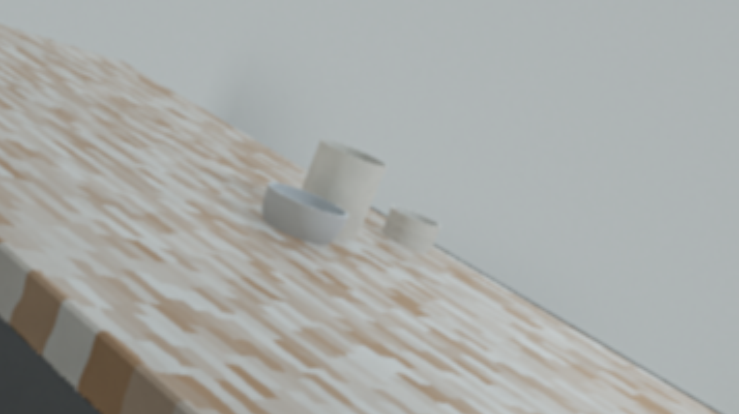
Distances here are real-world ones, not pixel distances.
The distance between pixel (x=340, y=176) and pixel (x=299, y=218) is 7.3 centimetres.
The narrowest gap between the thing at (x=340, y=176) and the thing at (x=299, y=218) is 0.8 centimetres.
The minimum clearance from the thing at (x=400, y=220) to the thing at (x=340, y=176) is 5.7 centimetres.
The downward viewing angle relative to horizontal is 8 degrees.
